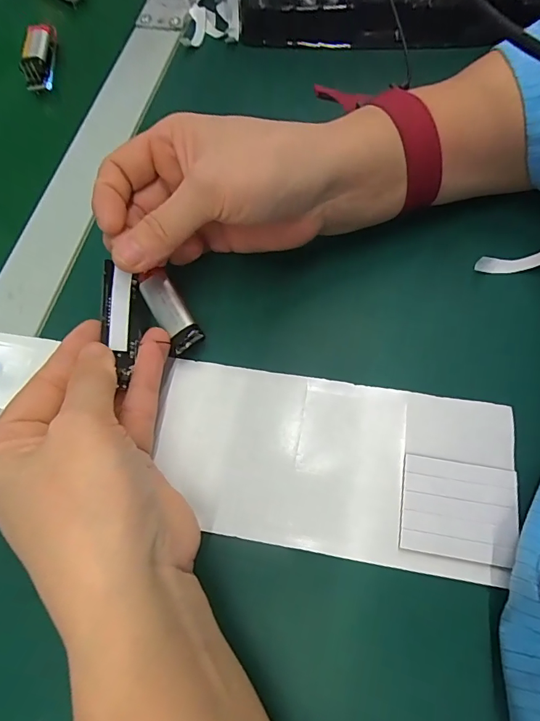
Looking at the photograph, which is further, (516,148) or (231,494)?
(516,148)

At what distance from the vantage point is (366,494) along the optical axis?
0.19m

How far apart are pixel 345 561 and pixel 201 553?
2.45 inches

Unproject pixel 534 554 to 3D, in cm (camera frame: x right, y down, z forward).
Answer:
(9.5, 7.0, 15.2)

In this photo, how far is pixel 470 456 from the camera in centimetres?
19.4

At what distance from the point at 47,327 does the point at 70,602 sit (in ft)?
0.52

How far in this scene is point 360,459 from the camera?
0.20 meters

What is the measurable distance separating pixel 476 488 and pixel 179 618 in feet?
0.44

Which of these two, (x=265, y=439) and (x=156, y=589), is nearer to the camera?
(x=156, y=589)

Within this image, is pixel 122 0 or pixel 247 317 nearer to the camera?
pixel 247 317

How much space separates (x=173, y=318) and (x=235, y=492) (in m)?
0.09

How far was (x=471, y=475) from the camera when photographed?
0.19 metres

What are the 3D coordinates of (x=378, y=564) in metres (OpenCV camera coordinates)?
(0.046, 0.087, 0.178)

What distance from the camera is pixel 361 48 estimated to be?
0.33 meters

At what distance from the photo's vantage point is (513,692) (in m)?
0.14

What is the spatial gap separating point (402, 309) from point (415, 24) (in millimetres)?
226

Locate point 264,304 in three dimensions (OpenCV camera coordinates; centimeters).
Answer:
(-0.3, -3.1, 23.7)

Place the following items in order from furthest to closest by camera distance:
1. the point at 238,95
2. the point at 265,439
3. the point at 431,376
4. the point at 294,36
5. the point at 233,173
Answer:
1. the point at 238,95
2. the point at 294,36
3. the point at 431,376
4. the point at 265,439
5. the point at 233,173

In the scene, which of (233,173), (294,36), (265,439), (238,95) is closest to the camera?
(233,173)

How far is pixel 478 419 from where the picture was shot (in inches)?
7.94

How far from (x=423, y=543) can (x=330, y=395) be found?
0.08 m

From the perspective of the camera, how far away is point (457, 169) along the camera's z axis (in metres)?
0.22

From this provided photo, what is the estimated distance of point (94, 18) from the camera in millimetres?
383
